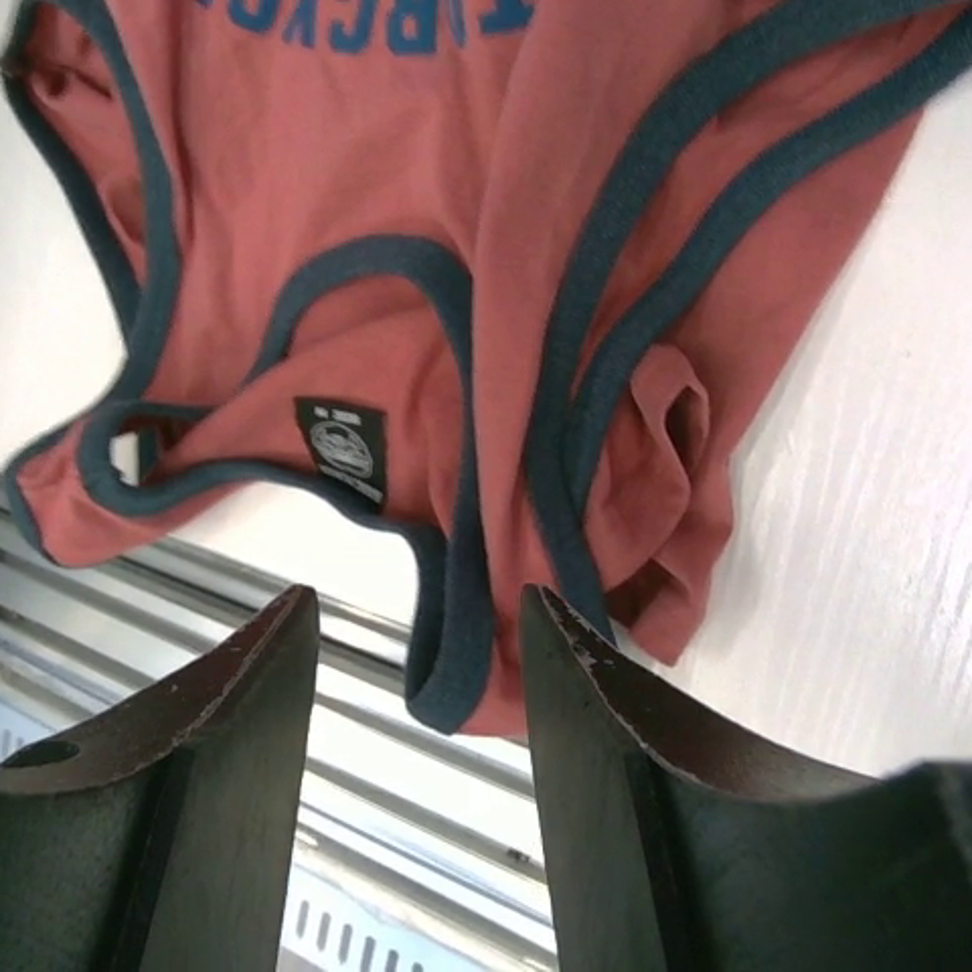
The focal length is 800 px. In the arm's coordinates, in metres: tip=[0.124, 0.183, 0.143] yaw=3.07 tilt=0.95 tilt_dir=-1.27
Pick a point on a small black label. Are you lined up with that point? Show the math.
Small black label: pixel (341, 430)
Spot straight below the gripper: (571, 556)
Error right in the picture ≈ -0.094 m
Error up in the picture ≈ 0.041 m
Picture right, in the arm's axes = (cos(yaw), sin(yaw)) = (cos(3.07), sin(3.07)) = (-0.997, 0.072)
Picture up, in the arm's axes = (-sin(yaw), cos(yaw)) = (-0.072, -0.997)
Move = error right × picture right + error up × picture up = -0.094 × (-0.997, 0.072) + 0.041 × (-0.072, -0.997) = (0.091, -0.048) m
New position = tip + move = (0.124, 0.183) + (0.091, -0.048) = (0.215, 0.135) m
Distance to move = √(0.091² + (-0.048)²) = 0.103 m
Lined up (within 0.02 m)? 0.103 ≥ 0.02, so no
